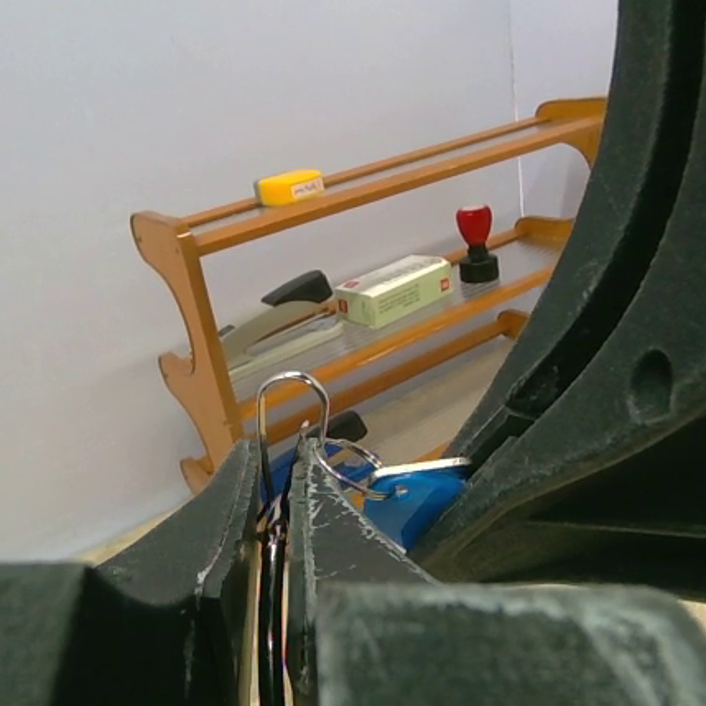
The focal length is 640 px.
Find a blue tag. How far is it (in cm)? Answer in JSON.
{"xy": [418, 496], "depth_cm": 12.1}
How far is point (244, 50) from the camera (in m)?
0.625
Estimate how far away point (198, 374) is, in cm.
49.6
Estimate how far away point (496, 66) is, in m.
0.793
